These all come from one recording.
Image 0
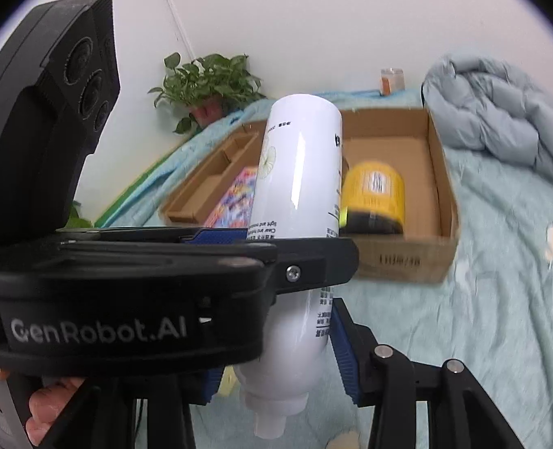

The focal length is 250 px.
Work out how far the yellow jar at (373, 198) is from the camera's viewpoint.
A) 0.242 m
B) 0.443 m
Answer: A)
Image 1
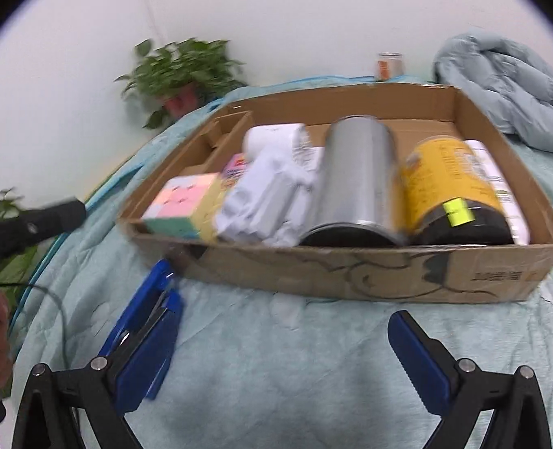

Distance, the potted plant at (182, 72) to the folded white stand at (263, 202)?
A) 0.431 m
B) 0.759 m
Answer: B)
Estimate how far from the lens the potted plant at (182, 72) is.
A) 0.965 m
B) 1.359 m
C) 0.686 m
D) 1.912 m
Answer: C)
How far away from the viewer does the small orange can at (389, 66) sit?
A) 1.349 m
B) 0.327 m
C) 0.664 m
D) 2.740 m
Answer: C)
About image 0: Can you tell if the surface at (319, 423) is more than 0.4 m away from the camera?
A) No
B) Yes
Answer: A)
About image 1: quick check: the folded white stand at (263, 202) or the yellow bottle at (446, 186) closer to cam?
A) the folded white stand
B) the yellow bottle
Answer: B)
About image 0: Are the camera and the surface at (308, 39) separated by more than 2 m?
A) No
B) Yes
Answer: A)
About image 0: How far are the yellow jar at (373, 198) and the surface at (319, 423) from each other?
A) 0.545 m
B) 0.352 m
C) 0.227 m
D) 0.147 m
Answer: C)
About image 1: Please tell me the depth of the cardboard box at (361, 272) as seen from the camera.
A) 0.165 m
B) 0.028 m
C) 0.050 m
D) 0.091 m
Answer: A)
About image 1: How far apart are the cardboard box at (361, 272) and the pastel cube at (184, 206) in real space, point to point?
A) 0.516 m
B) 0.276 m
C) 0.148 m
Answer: C)
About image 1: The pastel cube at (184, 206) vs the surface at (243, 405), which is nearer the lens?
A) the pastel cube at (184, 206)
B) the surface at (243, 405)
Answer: B)
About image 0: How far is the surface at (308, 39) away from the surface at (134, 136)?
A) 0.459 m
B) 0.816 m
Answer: B)
